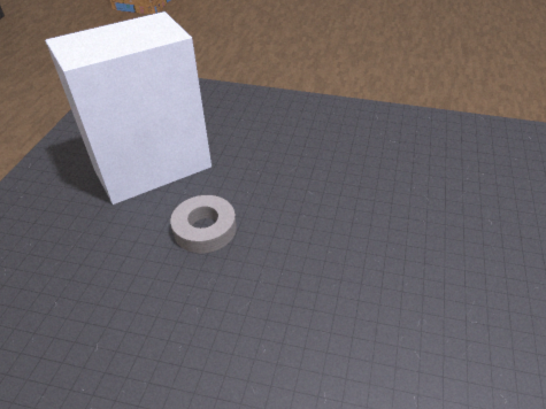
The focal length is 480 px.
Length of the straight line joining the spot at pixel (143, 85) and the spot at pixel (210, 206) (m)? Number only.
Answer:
0.139
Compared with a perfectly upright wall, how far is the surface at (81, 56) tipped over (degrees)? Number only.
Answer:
90
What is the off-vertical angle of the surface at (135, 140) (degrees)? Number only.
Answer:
0
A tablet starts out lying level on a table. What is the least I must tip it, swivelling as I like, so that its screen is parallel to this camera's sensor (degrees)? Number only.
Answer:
45
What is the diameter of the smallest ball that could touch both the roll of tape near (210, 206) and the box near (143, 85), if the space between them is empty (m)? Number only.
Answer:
0.056
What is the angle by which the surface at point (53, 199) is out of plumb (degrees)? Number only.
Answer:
90
